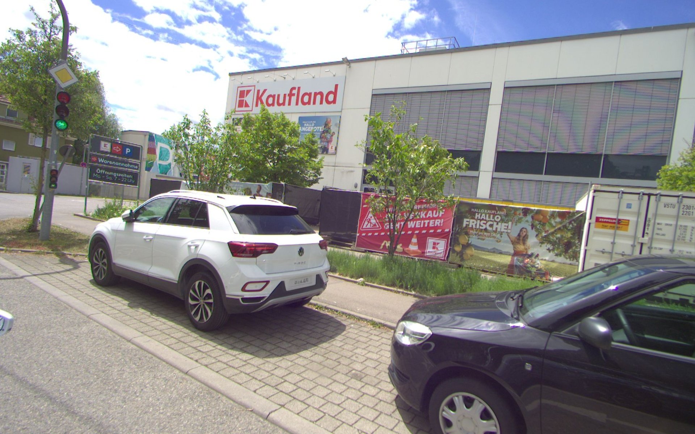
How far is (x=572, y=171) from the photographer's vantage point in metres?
17.8

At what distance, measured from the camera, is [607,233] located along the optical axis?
31.0 ft

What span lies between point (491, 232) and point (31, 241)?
12.1 m

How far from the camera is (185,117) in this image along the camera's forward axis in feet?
41.1

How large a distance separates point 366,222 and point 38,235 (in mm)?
9504

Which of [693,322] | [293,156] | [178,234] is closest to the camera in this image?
[693,322]

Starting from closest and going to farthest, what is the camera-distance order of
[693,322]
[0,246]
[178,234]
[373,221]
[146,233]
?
[693,322] → [178,234] → [146,233] → [0,246] → [373,221]

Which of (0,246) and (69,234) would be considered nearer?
(0,246)

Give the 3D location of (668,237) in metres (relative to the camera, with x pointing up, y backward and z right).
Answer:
(-0.26, -8.86, 7.93)

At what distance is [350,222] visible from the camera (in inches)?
540

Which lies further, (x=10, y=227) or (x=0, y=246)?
(x=10, y=227)

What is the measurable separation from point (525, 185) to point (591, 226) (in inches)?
387

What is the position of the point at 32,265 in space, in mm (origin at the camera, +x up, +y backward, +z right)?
(-663, -6346, -5626)

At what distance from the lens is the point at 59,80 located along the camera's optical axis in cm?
782

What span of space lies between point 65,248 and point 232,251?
6.20m

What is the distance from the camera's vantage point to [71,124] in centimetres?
957

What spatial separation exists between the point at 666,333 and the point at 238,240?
13.2 ft

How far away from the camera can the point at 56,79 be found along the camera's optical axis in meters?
7.79

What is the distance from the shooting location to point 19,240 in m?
8.26

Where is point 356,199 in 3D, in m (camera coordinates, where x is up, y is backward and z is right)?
(1.01, -13.62, 0.26)

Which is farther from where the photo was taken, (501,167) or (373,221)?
(501,167)

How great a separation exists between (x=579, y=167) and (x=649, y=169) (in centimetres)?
273

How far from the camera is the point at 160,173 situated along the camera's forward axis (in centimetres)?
5779
